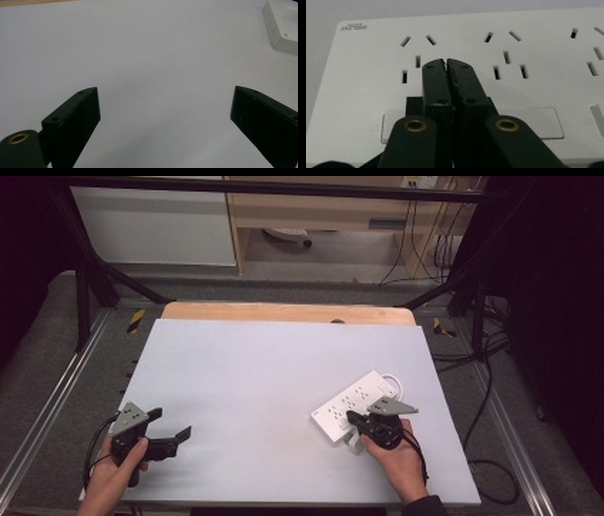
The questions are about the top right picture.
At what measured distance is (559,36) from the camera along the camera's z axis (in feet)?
0.474

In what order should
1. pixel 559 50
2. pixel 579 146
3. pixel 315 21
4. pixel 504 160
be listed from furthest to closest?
1. pixel 315 21
2. pixel 559 50
3. pixel 579 146
4. pixel 504 160

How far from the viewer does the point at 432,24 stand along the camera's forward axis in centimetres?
14.9

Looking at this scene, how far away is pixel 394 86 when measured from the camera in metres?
0.125

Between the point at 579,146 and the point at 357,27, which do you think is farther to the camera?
the point at 357,27

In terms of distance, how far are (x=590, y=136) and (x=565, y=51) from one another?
0.044 meters

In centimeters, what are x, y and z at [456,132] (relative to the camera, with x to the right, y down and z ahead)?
(0.0, 1.4, 8.1)

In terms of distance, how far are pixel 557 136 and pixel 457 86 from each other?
52 millimetres

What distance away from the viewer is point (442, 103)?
78 millimetres

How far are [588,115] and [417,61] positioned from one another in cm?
7.9

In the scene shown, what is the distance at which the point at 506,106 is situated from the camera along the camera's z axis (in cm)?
12.1

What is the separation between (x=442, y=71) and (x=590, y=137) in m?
0.064

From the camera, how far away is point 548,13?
15.5cm

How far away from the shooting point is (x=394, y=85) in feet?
0.411

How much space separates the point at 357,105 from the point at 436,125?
0.200 feet

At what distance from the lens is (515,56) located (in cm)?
13.6

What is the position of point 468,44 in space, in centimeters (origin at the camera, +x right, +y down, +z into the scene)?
(0.7, -2.1, 14.1)

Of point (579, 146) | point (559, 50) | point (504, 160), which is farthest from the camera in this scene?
point (559, 50)

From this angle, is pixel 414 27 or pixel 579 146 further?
pixel 414 27

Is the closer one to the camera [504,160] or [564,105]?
[504,160]

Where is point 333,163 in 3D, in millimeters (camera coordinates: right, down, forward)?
(-27, 18, 60)

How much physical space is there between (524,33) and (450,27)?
0.128 feet

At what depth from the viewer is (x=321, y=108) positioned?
0.117 meters
